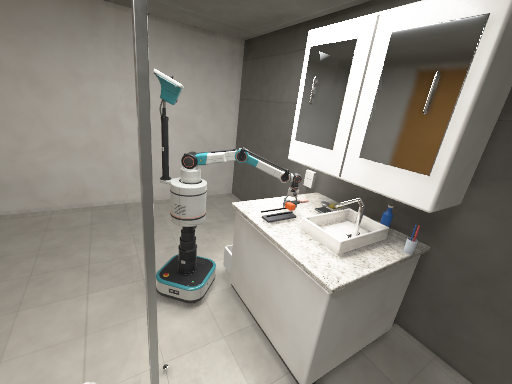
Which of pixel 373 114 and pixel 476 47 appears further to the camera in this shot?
pixel 373 114

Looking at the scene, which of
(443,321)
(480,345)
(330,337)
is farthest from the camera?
(443,321)

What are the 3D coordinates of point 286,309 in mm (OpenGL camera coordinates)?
(204, -785, -1602)

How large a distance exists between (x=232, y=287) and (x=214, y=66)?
333.6 centimetres

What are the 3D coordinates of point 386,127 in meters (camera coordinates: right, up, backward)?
(0.821, 0.406, -1.509)

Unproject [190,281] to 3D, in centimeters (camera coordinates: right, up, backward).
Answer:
(-57.6, -78.6, -210.7)

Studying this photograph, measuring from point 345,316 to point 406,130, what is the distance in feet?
3.856

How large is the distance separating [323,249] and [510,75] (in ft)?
4.475

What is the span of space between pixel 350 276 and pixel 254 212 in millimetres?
889

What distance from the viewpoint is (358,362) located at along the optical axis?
70.68 inches

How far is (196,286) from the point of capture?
206.0 cm

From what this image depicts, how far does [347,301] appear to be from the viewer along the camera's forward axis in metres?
1.410

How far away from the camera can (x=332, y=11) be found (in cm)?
245.0

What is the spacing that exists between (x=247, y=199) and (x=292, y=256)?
114.58 inches

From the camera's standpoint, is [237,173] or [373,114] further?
[237,173]

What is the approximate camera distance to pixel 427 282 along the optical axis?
1936 mm

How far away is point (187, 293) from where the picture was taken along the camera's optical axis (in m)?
2.040

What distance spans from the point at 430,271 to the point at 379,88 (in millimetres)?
1477

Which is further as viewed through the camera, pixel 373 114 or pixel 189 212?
pixel 189 212

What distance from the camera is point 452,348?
5.995 ft

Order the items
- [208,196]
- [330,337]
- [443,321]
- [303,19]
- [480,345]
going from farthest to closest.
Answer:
[208,196] > [303,19] > [443,321] > [480,345] > [330,337]

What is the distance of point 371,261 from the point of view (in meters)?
1.484

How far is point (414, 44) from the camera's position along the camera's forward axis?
1.339 metres
